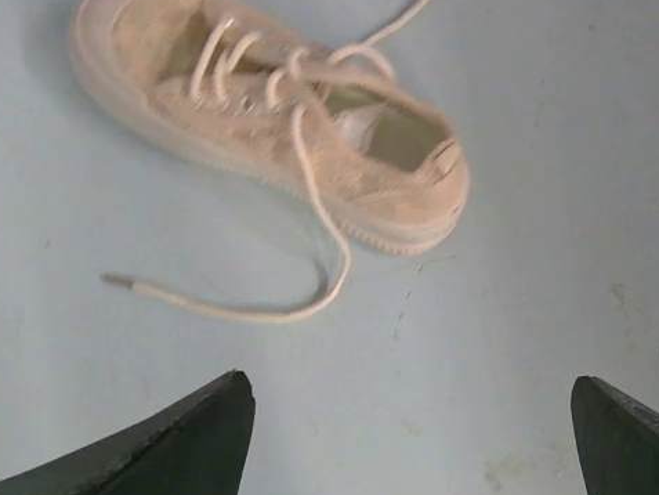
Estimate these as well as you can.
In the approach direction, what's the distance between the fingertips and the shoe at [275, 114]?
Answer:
roughly 0.205 m
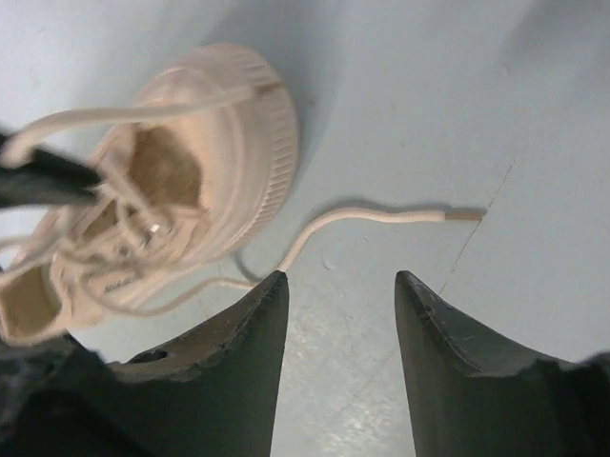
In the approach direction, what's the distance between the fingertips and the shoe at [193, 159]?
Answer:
roughly 0.093 m
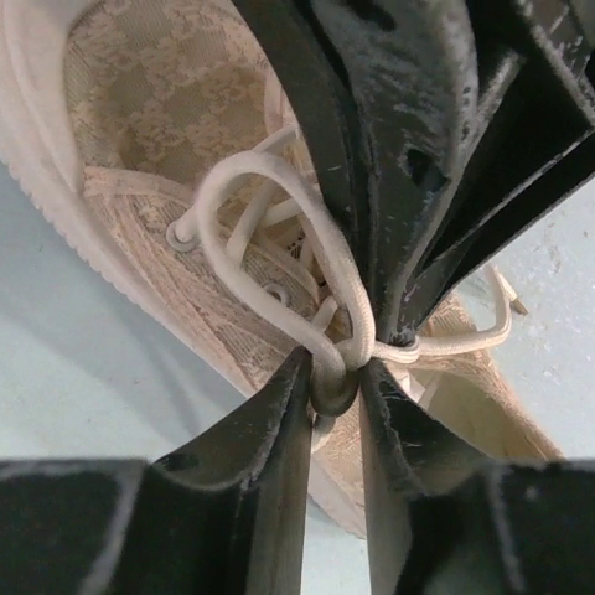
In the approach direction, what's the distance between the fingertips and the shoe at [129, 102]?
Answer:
roughly 0.060 m
